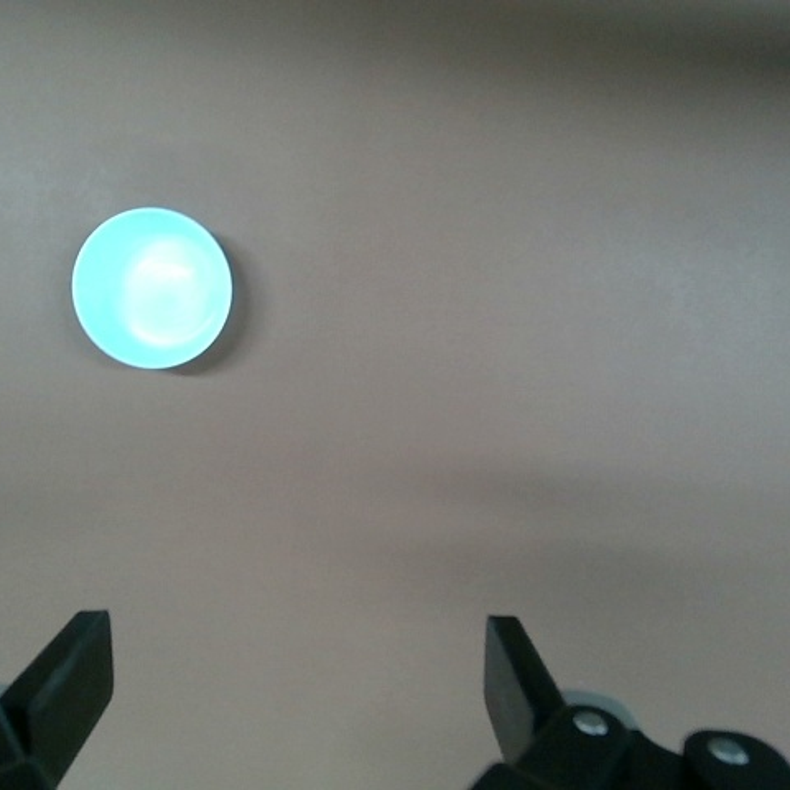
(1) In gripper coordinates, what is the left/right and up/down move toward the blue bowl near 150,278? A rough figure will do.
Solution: 15 cm left, then 11 cm up
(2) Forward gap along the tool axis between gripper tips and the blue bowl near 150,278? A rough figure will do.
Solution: 37 cm
